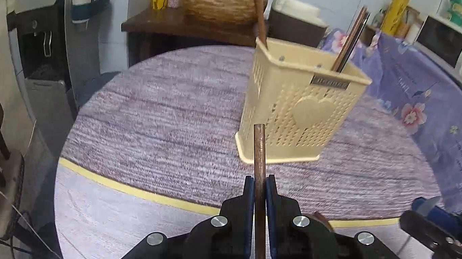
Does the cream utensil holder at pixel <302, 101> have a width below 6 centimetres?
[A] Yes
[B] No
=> B
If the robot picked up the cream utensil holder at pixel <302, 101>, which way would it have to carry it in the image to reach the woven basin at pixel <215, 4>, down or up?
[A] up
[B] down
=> A
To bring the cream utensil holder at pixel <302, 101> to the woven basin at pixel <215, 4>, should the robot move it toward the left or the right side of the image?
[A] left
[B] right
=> A
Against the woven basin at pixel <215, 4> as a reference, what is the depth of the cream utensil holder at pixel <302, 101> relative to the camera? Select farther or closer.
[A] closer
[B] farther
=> A
